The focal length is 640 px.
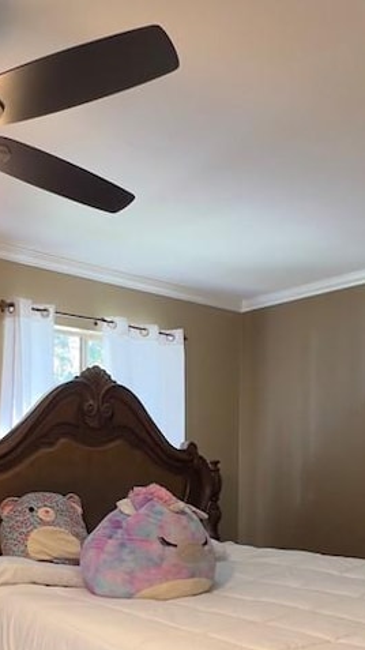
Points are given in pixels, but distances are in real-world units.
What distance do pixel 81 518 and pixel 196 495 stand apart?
1041mm

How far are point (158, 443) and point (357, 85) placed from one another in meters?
2.21

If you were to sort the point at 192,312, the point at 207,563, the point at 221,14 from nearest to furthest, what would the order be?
the point at 221,14 → the point at 207,563 → the point at 192,312

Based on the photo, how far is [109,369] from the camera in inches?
151

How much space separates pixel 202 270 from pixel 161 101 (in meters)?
1.90

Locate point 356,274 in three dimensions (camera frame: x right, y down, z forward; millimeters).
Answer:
(1061, -254, 4252)

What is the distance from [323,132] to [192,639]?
1.80 metres

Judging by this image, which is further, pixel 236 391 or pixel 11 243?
pixel 236 391

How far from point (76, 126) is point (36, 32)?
1.55 ft

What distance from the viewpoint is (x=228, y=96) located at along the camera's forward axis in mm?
2252

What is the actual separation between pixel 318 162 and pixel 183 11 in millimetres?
1031

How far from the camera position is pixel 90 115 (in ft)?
7.47

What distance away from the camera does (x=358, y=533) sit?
399 cm

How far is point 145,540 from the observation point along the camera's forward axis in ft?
8.21

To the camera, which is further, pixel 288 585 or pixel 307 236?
pixel 307 236

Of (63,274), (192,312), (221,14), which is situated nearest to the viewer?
(221,14)

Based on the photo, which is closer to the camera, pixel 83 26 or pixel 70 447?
pixel 83 26

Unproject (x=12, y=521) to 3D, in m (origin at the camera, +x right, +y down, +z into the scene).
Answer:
(-0.82, 0.95, 2.89)

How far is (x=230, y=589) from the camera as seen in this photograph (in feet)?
8.20

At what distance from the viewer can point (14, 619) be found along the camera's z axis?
7.00 feet

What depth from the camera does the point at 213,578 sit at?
8.34 ft

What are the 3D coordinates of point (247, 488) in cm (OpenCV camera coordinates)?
(48, 123, 464)

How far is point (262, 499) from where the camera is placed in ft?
14.9
